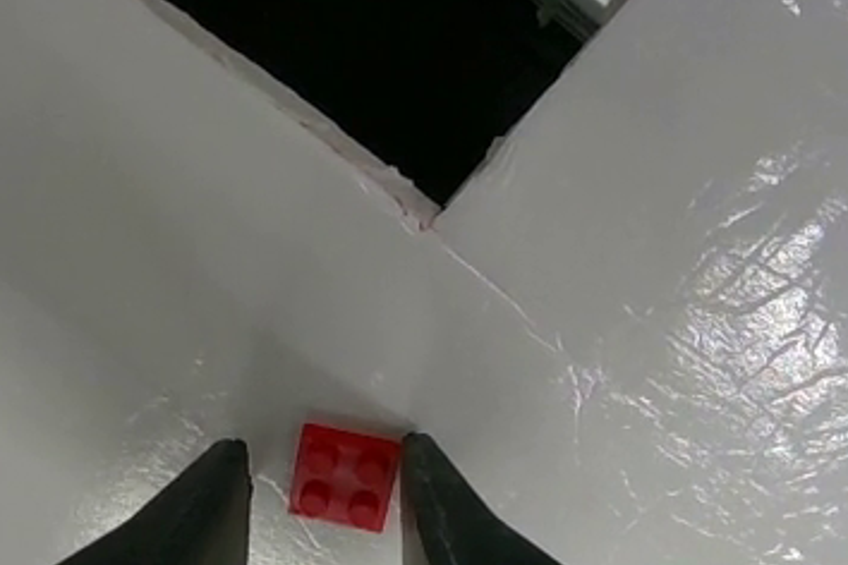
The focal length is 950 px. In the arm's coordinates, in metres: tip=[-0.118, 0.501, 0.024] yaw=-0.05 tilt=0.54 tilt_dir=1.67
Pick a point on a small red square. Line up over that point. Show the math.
Small red square: at (343, 470)
Where the gripper would land: (324, 453)
Gap right in the image ≈ 0.003 m
Gap up in the image ≈ -0.004 m
Image right, in the arm's axes = (cos(yaw), sin(yaw)) = (cos(-0.05), sin(-0.05)) = (0.999, -0.050)
Image up, in the arm's axes = (-sin(yaw), cos(yaw)) = (0.050, 0.999)
Move = gap right × image right + gap up × image up = 0.003 × (0.999, -0.050) + (-0.004) × (0.050, 0.999) = (0.003, -0.004) m
New position = tip + move = (-0.118, 0.501) + (0.003, -0.004) = (-0.115, 0.497) m
Length of the move = √(0.003² + (-0.004)²) = 0.005 m
Lined up before moving (within 0.02 m)? 0.005 < 0.02, so yes
